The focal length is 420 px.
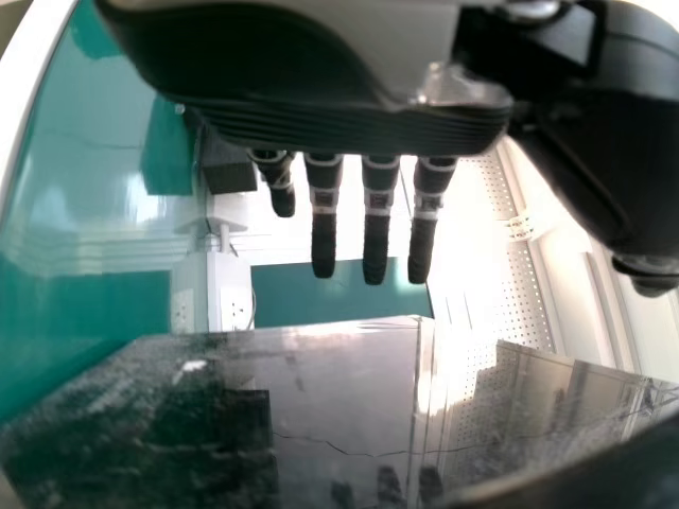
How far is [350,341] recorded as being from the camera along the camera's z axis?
11.14 inches

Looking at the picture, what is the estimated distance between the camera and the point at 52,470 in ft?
0.299

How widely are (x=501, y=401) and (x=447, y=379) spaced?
3.8 cm

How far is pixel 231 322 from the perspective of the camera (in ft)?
2.732

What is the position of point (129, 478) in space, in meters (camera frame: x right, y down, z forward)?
(-0.061, 0.067, 0.094)

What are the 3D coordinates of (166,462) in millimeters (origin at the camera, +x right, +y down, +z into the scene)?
(-55, 66, 105)

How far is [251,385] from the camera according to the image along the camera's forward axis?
0.188 metres

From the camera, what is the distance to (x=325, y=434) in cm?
12.9

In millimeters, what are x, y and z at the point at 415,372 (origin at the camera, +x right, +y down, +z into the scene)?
(32, 65, 195)

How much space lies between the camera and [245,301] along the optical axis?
88.6cm

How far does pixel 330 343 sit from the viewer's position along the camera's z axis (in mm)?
282

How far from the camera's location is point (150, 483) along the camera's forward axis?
9.3cm

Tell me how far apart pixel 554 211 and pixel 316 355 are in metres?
0.962

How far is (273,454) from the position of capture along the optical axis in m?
0.115
